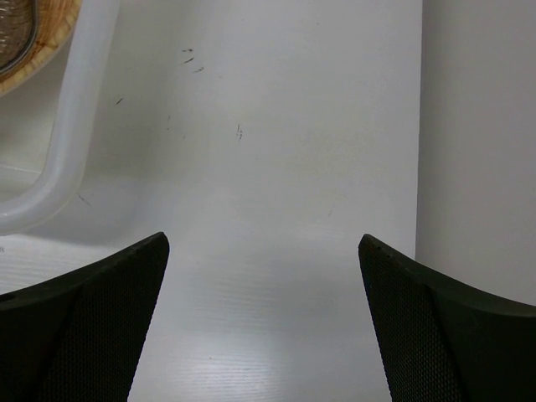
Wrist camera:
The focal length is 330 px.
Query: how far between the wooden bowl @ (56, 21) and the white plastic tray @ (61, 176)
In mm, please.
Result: About 178 millimeters.
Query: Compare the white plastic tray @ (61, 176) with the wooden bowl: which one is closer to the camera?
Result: The closer one is the white plastic tray.
